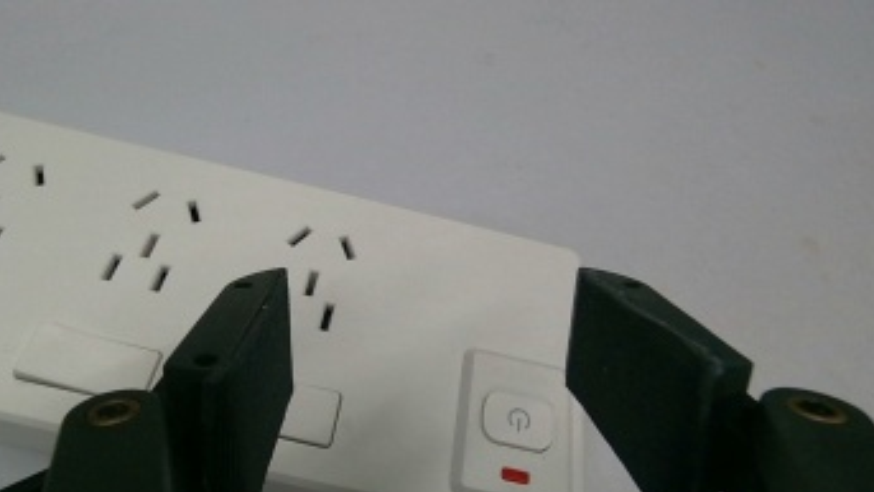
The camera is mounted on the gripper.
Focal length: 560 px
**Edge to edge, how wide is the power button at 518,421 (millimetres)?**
17 millimetres

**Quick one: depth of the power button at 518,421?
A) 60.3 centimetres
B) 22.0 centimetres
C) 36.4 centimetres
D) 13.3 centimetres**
D

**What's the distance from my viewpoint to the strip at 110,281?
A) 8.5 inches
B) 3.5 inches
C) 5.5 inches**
C

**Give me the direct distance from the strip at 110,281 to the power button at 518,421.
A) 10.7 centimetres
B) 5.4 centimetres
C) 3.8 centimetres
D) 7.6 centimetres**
A

